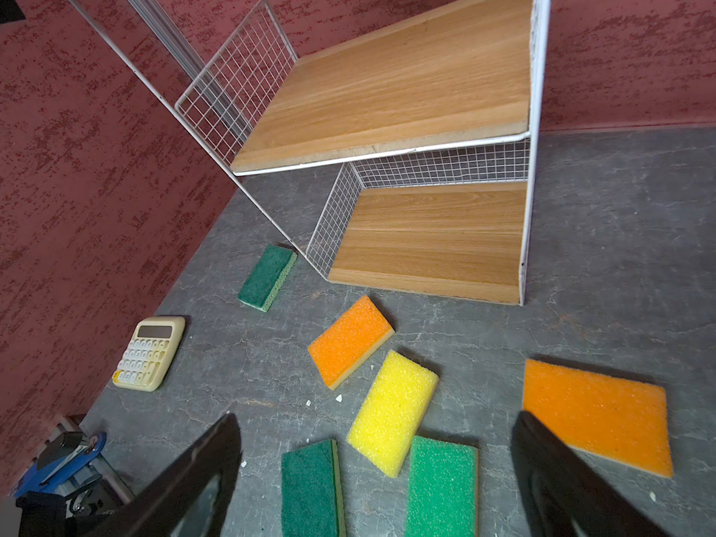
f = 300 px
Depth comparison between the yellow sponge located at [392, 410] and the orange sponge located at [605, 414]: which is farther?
the yellow sponge
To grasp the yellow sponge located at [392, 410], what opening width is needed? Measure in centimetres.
6.9 cm
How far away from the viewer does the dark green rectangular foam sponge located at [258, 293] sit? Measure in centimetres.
54.4 cm
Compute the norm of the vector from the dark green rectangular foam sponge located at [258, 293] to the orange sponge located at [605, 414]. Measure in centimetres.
50.4 cm
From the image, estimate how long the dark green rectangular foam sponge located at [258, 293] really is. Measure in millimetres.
117 mm
